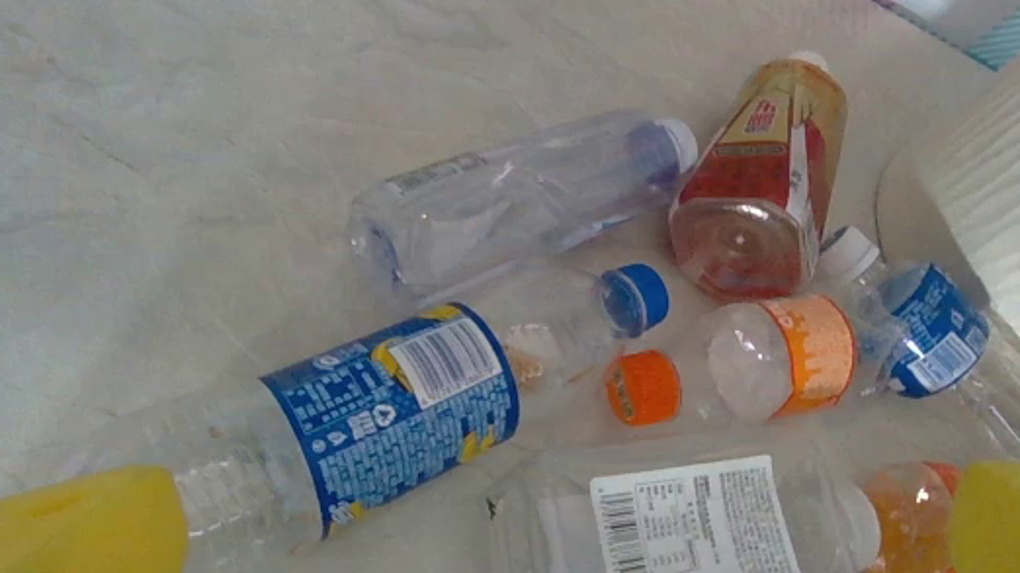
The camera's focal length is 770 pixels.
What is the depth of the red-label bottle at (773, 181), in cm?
39.1
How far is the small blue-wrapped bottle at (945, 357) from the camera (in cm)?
39.9
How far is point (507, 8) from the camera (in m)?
0.447
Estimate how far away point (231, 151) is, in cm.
33.1
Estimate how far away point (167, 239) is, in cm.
30.1
